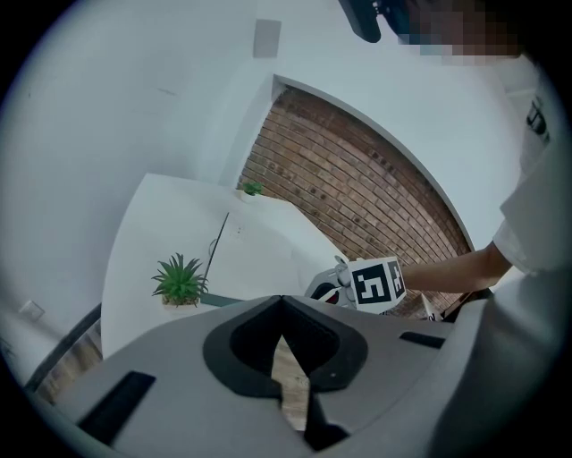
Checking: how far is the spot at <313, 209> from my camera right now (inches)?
35.9 in
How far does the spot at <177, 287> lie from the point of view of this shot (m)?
0.129 m
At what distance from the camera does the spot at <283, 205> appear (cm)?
78.9 cm
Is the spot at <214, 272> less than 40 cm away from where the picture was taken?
Yes
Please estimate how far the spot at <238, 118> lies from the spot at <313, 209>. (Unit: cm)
72.5 cm
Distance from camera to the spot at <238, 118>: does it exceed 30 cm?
Yes
